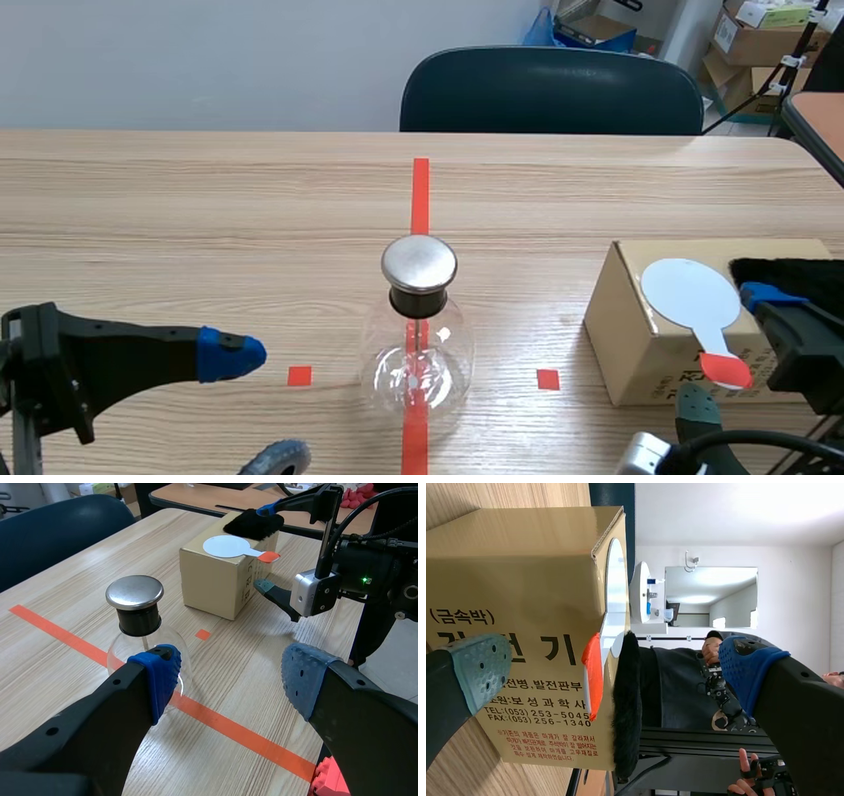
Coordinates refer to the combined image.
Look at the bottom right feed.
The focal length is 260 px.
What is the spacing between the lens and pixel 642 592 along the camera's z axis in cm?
242.4

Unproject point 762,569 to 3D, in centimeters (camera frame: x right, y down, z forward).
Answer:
(124.2, -68.2, 254.9)

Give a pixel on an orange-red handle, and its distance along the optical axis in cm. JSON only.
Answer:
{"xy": [593, 675], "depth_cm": 10.6}

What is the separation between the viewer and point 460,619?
126mm

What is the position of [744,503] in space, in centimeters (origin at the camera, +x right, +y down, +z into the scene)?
(77.5, -99.6, 187.1)

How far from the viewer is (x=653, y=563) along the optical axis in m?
2.71

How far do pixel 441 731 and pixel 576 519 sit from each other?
126mm

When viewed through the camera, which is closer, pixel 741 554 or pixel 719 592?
pixel 741 554

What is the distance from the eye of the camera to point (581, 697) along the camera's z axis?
15.5 cm

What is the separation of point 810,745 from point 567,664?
114 mm

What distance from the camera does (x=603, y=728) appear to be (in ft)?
0.56

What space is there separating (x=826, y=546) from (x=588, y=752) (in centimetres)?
310.2

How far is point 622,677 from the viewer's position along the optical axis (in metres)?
0.16

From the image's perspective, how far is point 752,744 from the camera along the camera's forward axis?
79.0 cm

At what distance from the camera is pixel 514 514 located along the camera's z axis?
0.17 metres

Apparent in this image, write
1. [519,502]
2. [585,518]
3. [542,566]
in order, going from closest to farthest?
[542,566] → [585,518] → [519,502]

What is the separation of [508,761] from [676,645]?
2304 mm

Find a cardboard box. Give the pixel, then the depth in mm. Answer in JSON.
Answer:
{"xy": [525, 580], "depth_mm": 111}

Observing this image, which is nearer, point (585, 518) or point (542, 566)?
point (542, 566)
